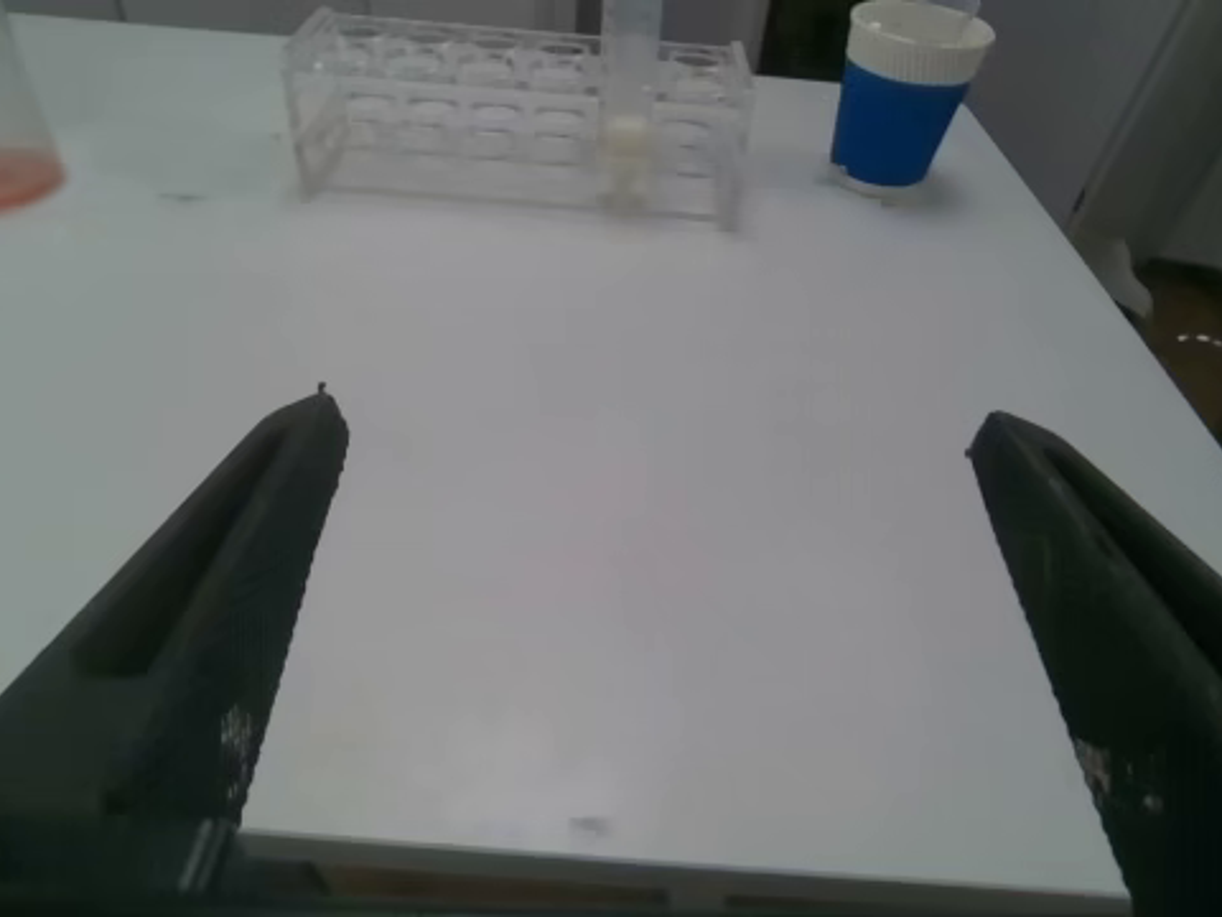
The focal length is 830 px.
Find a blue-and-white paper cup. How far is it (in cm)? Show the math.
Position in the image: (920, 47)
Opposite edges: (841, 89), (959, 106)
Size in the image = √((959 - 841)² + (106 - 89)²) = 119 px
True size ≈ 6.5 cm
Distance from the camera = focal length × true size / size in the image = 830 × 6.5 / 119 = 45.3 cm
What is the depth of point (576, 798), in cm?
22.5
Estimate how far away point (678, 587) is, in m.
0.276
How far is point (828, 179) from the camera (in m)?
0.503
